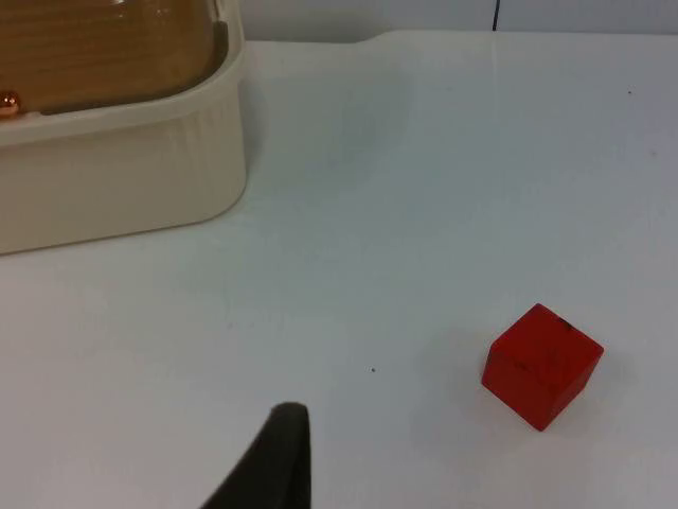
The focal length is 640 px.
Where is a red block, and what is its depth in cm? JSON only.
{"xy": [540, 366], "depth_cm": 39.3}
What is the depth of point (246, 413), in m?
0.433
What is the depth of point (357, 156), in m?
0.606
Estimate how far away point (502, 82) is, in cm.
67.4
